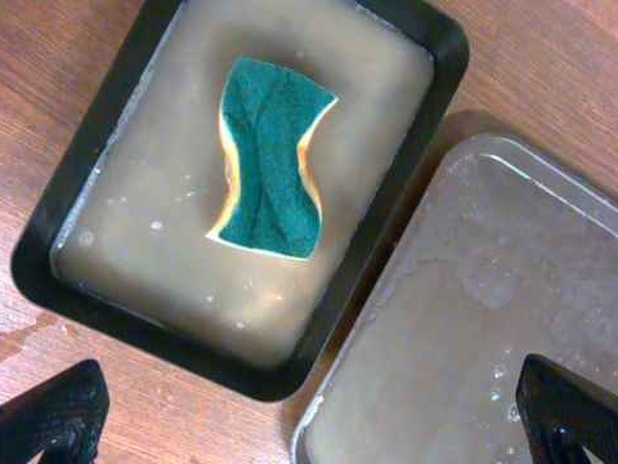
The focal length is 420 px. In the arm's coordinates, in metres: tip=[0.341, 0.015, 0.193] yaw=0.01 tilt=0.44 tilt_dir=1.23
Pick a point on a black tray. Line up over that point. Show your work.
Black tray: pixel (67, 203)
Where the gripper would land: (266, 268)
Gap right in the image ≈ -0.124 m
Gap up in the image ≈ 0.043 m
Image right, in the arm's axes = (cos(yaw), sin(yaw)) = (cos(0.01), sin(0.01)) = (1.000, 0.010)
Image up, in the arm's axes = (-sin(yaw), cos(yaw)) = (-0.010, 1.000)
Move = gap right × image right + gap up × image up = -0.124 × (1.000, 0.010) + 0.043 × (-0.010, 1.000) = (-0.124, 0.042) m
Target = tip + move = (0.341, 0.015) + (-0.124, 0.042) = (0.217, 0.057) m
Distance to move = √((-0.124)² + 0.042²) = 0.131 m
Already lined up (within 0.02 m)? 0.131 ≥ 0.02, so no
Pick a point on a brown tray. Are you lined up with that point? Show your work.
Brown tray: pixel (546, 297)
Where the gripper would land: (266, 268)
Gap right in the image ≈ 0.223 m
Gap up in the image ≈ -0.027 m
Image right, in the arm's axes = (cos(yaw), sin(yaw)) = (cos(0.01), sin(0.01)) = (1.000, 0.010)
Image up, in the arm's axes = (-sin(yaw), cos(yaw)) = (-0.010, 1.000)
Move = gap right × image right + gap up × image up = 0.223 × (1.000, 0.010) + (-0.027) × (-0.010, 1.000) = (0.223, -0.025) m
Target = tip + move = (0.341, 0.015) + (0.223, -0.025) = (0.564, -0.010) m
Distance to move = √(0.223² + (-0.025)²) = 0.224 m
Lined up (within 0.02 m)? 0.224 ≥ 0.02, so no
